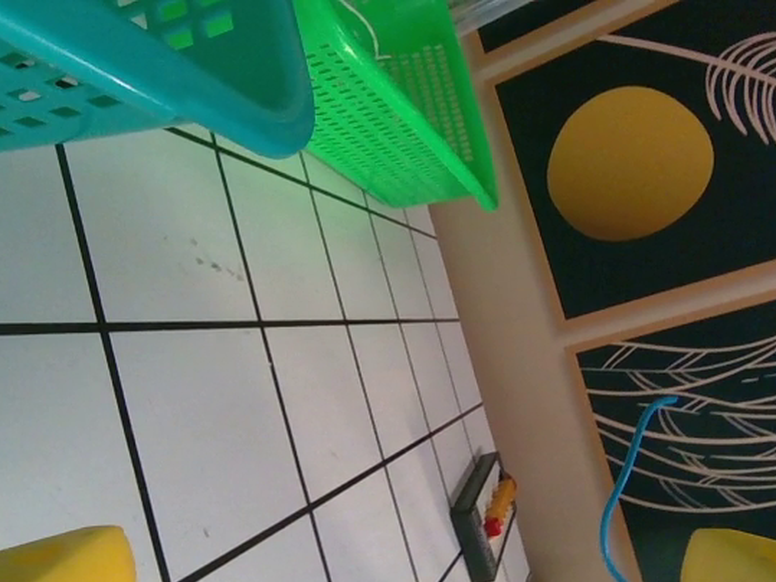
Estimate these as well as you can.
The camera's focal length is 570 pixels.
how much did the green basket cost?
can't tell from a photo
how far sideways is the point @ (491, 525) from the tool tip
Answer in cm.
right 7.9
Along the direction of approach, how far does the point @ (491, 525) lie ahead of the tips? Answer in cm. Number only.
30.6
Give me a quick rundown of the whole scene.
A tilted view over a white tiled surface with dark grout lines, with teal and green plastic baskets at the top. On the right are dark panels with pale line drawings and a yellow round shape, plus a thin blue cord-like item. A small dark-framed item with something orange and red on it sits near the bottom, and yellow gripper tips show at the lower corners.
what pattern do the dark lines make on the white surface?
a tile grid
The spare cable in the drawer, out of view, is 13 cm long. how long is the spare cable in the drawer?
The spare cable is 13 cm long.
